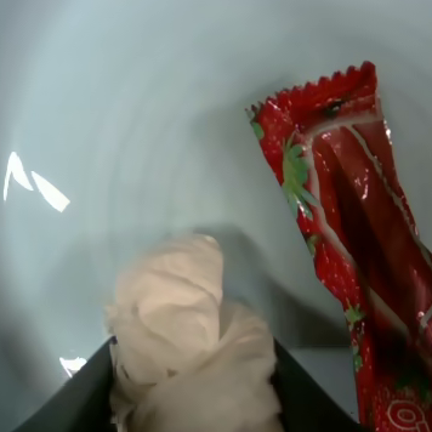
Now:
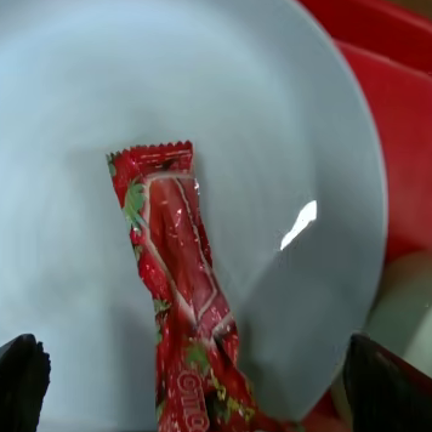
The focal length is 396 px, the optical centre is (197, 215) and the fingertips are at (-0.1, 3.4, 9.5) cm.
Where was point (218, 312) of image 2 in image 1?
out of view
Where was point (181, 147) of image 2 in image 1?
[355, 76]
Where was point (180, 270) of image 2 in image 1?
[374, 260]
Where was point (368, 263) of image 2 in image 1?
out of view
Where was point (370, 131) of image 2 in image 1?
out of view
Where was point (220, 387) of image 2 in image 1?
out of view
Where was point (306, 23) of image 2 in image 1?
out of view
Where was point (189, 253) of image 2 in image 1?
[390, 236]
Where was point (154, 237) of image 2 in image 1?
[331, 218]
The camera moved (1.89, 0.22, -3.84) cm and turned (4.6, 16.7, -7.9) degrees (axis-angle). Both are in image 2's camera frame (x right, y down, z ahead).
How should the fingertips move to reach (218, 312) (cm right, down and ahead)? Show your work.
In image 1: out of view, so can't triangulate
Depth by eye ≈ 13.2 cm
Right of the camera = (x - centre x) * depth / focal length = (218 - 197) * 13.2 / 396 = 0.7 cm
Down from the camera = (y - centre y) * depth / focal length = (312 - 215) * 13.2 / 396 = 3.2 cm
Offset = (right, down, depth) - fingertips = (0.7, 3.2, 13.2) - (-0.1, 3.4, 9.5) = (0.8, -0.2, 3.7) cm
Would closing now pinch that exact spot? no
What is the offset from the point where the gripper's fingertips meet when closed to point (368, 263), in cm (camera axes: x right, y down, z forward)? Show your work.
In image 1: out of view, so can't triangulate
Depth by eye ≈ 16.0 cm
Right of the camera = (x - centre x) * depth / focal length = (368 - 197) * 16.0 / 396 = 6.9 cm
Down from the camera = (y - centre y) * depth / focal length = (263 - 215) * 16.0 / 396 = 1.9 cm
Offset = (right, down, depth) - fingertips = (6.9, 1.9, 16.0) - (-0.1, 3.4, 9.5) = (7.0, -1.5, 6.5) cm
Would closing now pinch that exact spot? no
